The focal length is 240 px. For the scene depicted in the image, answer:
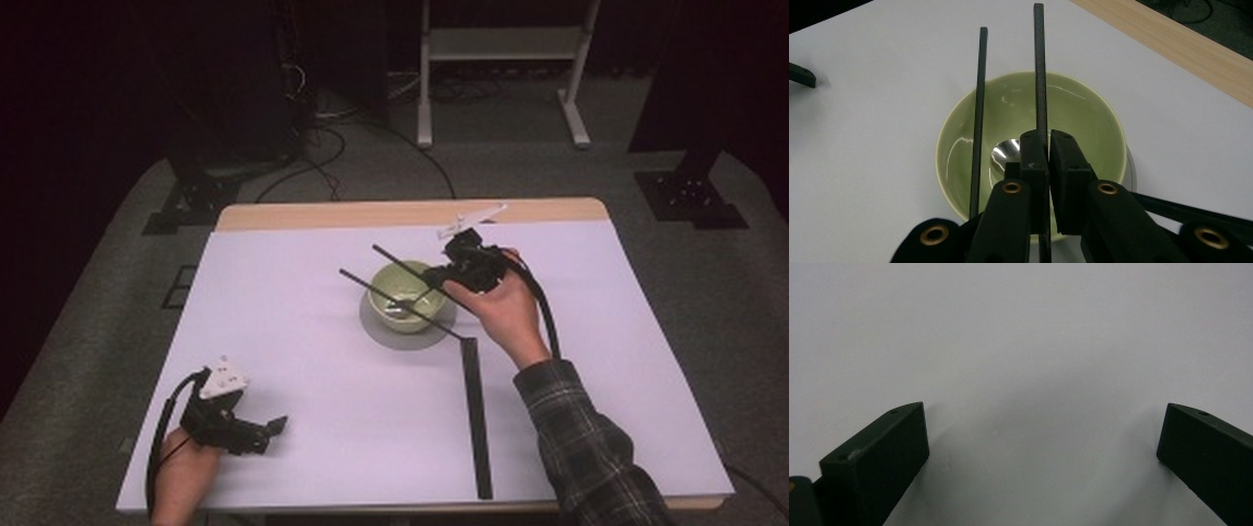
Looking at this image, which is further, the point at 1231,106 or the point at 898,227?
the point at 1231,106

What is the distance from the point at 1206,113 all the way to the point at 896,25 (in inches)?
15.68

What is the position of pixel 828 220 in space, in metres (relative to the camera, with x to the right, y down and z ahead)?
(-0.168, 0.078, 0.205)

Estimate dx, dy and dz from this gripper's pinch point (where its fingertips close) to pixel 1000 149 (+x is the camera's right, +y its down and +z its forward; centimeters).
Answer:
(-2.6, 0.9, 9.5)

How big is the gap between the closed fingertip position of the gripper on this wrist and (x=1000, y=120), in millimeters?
98

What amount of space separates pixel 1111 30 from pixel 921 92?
0.248 m

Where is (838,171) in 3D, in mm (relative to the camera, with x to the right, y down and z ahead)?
(-176, 39, 228)

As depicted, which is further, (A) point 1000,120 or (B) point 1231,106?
(B) point 1231,106

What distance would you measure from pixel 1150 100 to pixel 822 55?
412 mm

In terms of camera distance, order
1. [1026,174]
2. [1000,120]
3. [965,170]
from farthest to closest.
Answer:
[1000,120] → [965,170] → [1026,174]

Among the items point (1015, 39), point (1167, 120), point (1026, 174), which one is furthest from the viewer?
point (1015, 39)

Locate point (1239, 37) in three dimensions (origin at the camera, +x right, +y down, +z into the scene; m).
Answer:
(1.102, -0.471, 1.194)

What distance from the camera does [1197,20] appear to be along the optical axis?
1.277m

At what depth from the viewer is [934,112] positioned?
25.6cm

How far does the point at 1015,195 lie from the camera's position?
0.217ft

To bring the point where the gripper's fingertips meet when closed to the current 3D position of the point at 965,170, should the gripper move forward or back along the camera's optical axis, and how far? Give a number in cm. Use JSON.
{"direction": "forward", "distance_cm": 7.0}

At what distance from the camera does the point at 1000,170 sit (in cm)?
19.9

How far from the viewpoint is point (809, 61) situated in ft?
1.015

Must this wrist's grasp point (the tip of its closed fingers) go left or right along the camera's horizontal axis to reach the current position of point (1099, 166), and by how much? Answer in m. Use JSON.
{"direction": "right", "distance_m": 0.047}

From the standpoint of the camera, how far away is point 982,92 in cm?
17.9

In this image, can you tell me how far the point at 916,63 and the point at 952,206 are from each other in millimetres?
222

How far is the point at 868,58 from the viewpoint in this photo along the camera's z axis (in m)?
0.305

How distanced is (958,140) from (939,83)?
0.127 metres

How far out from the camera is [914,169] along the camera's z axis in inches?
8.86

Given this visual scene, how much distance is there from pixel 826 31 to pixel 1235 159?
1.698ft

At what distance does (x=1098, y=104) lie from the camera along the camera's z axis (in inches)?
6.66

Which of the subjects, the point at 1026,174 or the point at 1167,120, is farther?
the point at 1167,120
